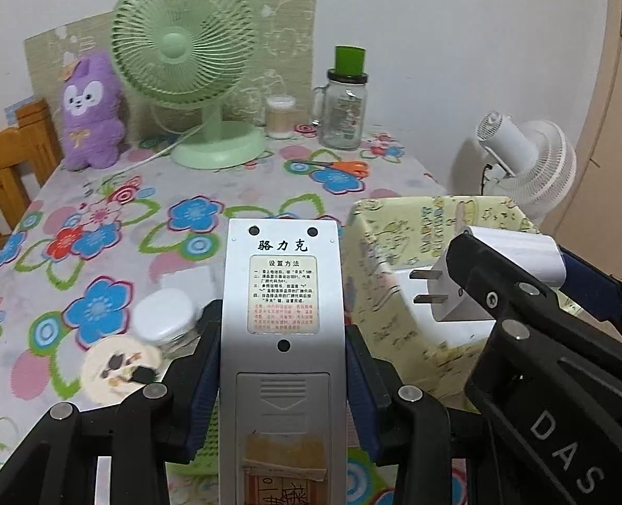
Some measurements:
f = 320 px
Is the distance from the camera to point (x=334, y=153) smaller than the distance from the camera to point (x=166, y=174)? No
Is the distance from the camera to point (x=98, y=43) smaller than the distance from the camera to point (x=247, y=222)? No
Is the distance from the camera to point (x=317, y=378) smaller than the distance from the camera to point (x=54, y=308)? Yes
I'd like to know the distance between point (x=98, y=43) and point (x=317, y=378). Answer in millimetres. 668 mm
